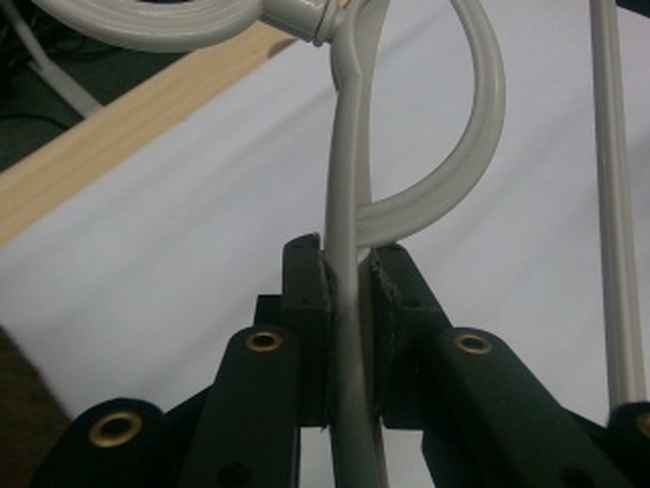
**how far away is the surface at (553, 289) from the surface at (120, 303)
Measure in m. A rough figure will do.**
Straight-line distance, the surface at (120, 303) to the surface at (553, 289): 0.31 metres.

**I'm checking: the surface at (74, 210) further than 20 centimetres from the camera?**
Yes.

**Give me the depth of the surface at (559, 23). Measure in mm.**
The distance between the lens and the surface at (559, 23) is 458 millimetres.

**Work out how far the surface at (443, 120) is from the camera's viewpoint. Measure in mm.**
Looking through the camera, the surface at (443, 120) is about 393 millimetres away.

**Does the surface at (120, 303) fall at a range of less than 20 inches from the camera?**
Yes.

